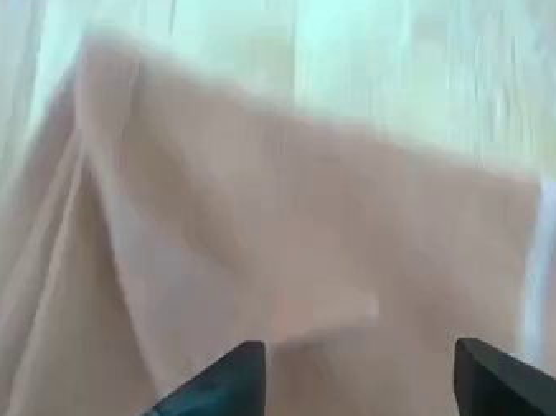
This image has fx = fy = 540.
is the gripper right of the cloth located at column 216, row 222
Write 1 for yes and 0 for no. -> 1
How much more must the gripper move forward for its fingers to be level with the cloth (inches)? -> 2.9 inches
